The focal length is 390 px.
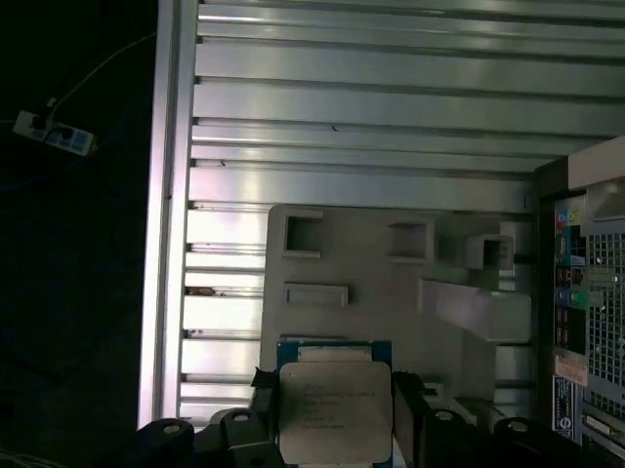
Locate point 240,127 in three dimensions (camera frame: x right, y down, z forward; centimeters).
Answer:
(-6.6, -10.6, 36.4)

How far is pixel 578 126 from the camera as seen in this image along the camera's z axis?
14.70 inches

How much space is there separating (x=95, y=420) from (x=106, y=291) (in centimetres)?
38.5

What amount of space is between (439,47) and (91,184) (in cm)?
111.2

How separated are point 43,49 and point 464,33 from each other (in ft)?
4.34

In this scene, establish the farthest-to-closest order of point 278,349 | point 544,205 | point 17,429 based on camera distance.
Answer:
1. point 17,429
2. point 544,205
3. point 278,349

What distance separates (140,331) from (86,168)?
521 mm

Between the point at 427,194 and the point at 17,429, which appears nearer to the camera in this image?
the point at 427,194

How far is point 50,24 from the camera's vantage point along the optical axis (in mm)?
1188

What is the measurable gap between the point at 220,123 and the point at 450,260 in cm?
25.2

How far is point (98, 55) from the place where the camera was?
1.18 metres

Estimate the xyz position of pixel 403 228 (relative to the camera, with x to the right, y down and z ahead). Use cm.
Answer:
(8.5, -1.0, 35.3)

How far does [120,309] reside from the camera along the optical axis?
1.15 meters

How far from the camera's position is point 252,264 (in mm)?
358

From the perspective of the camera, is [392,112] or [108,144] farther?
[108,144]

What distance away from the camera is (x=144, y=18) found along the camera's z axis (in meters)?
1.19

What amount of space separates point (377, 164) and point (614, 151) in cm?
17.9

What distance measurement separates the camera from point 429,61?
371mm

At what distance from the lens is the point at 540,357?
0.35m

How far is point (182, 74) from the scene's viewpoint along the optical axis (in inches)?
14.27

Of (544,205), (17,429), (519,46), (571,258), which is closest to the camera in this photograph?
(571,258)

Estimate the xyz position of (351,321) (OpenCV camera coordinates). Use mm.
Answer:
(36, 74, 351)
